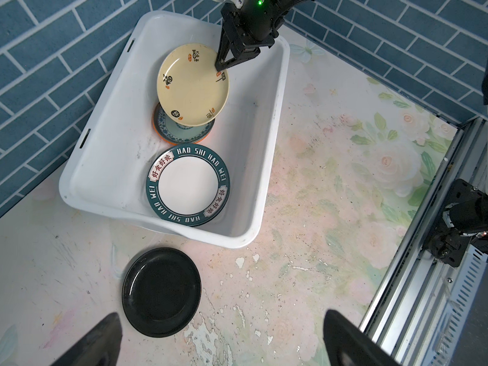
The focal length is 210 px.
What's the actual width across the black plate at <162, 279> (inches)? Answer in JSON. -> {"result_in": 5.8}
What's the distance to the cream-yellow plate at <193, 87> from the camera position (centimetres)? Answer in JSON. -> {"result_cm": 43.0}
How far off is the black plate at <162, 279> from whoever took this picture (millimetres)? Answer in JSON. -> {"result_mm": 409}
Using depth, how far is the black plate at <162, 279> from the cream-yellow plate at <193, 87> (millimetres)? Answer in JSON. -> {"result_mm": 370}
